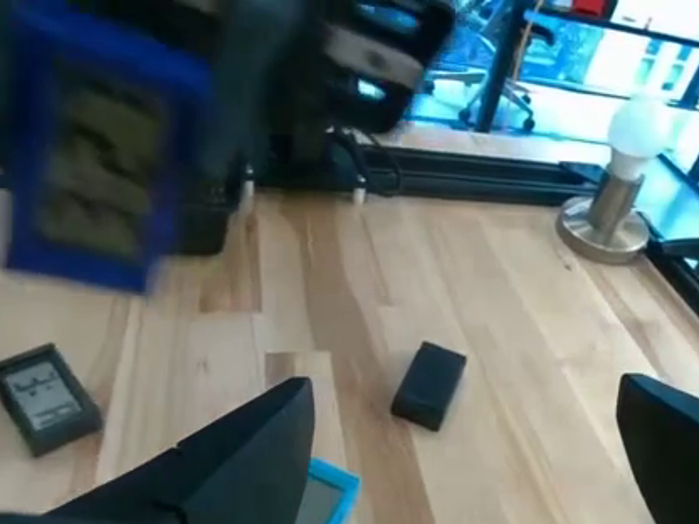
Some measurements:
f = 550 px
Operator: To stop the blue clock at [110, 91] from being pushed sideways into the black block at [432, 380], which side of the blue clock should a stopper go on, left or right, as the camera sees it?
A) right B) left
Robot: A
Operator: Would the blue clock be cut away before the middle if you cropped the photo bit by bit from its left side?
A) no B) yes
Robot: B
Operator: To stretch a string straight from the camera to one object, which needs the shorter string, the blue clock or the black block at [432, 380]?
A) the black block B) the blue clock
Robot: B
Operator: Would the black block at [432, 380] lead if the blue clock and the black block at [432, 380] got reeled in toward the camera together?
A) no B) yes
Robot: A
